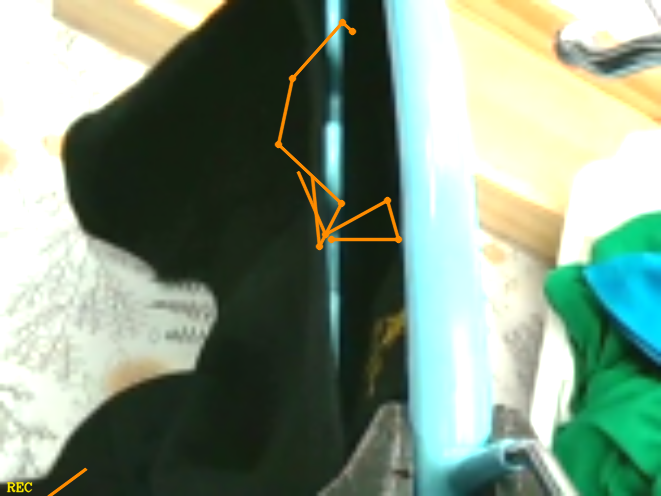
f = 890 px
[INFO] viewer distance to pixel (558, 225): 25.2 in.
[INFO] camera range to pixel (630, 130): 31.1 in.
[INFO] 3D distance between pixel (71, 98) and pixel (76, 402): 8.5 in.
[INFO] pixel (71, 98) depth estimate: 24.6 in.
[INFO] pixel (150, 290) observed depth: 22.1 in.
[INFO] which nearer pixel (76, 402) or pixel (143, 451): Pixel (143, 451).
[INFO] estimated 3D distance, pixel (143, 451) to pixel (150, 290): 5.9 in.
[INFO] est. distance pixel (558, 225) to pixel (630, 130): 8.1 in.
